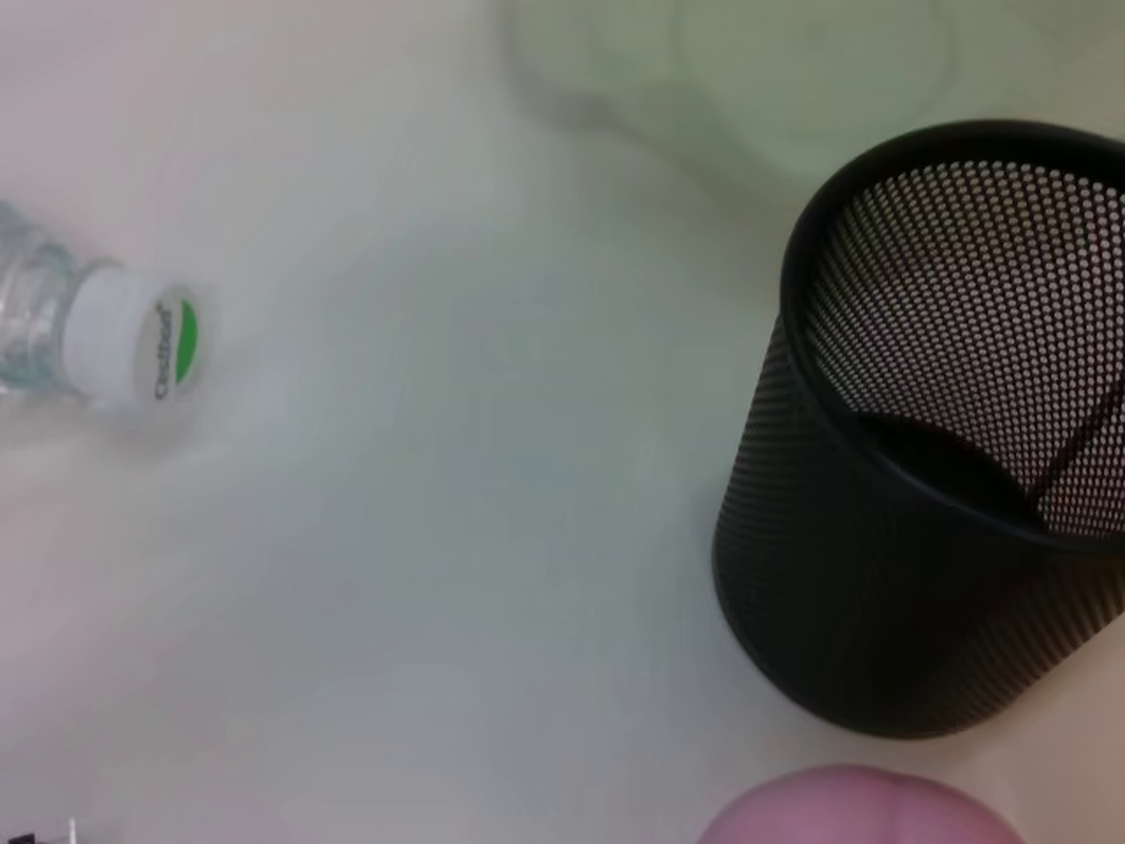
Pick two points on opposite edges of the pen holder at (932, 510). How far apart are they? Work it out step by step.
Real size: about 12.6 cm
Edge pixels: (918, 132), (918, 737)
Size in pixels = 737 - 132 = 605 px
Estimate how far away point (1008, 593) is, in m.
0.169
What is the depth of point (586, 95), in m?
0.342
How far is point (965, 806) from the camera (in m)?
0.225
